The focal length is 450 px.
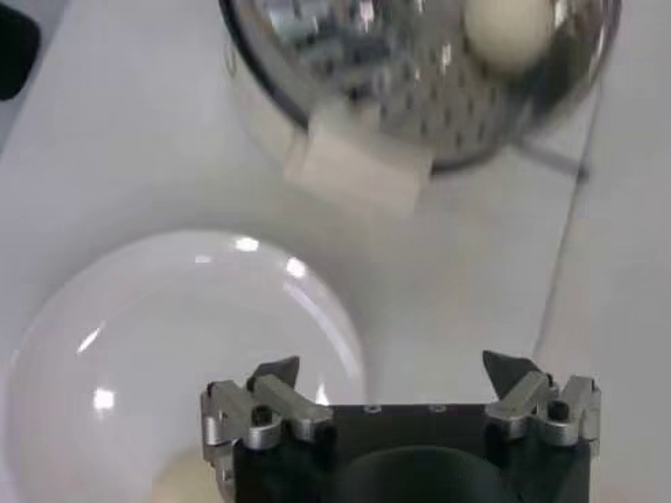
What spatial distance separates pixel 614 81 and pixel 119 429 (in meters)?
0.690

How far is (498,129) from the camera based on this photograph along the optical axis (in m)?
0.362

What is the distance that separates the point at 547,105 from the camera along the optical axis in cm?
33.7

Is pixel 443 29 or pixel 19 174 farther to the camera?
pixel 19 174

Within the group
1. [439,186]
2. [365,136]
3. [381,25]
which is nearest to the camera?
[365,136]

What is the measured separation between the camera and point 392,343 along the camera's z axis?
48.8 centimetres

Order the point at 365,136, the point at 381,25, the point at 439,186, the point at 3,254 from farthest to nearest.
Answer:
the point at 439,186
the point at 3,254
the point at 381,25
the point at 365,136

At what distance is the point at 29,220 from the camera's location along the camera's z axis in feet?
1.385

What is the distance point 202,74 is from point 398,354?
1.160ft

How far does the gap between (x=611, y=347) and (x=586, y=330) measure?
33mm

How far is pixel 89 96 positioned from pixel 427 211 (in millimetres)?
354

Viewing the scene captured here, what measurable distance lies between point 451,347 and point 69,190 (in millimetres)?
416

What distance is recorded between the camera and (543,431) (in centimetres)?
14.1

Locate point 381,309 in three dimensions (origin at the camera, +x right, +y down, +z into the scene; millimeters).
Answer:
(52, 63, 488)

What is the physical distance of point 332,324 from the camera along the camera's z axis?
0.455 metres

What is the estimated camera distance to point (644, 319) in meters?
0.450

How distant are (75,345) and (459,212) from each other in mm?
408

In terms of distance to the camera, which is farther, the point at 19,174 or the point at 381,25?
the point at 19,174

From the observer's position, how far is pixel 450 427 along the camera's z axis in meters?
0.148

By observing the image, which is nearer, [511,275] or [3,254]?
[3,254]

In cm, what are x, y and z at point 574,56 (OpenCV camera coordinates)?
(18.4, -15.0, 33.3)

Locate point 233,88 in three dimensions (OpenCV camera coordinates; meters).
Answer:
(-0.103, -0.166, 0.470)

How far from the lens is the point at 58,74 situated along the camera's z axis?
0.437 metres
